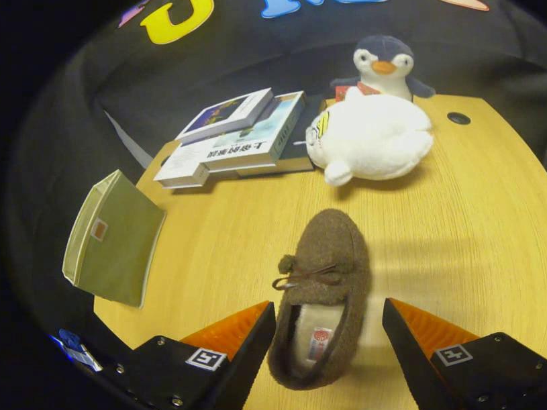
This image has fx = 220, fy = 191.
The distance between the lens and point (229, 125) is 44.3 cm.
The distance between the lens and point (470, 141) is 28.1 cm.
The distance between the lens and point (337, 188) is 33.9 cm.
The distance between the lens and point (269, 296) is 27.9 cm.
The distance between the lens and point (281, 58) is 52.1 cm.
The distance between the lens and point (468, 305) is 15.4 cm.
